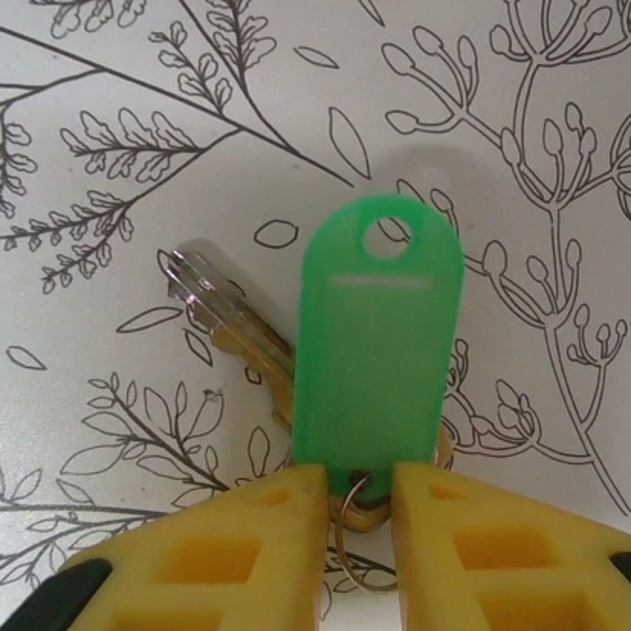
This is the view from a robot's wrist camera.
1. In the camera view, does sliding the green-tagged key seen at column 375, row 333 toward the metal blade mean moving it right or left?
left
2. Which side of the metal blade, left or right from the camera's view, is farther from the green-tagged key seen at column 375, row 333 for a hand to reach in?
left
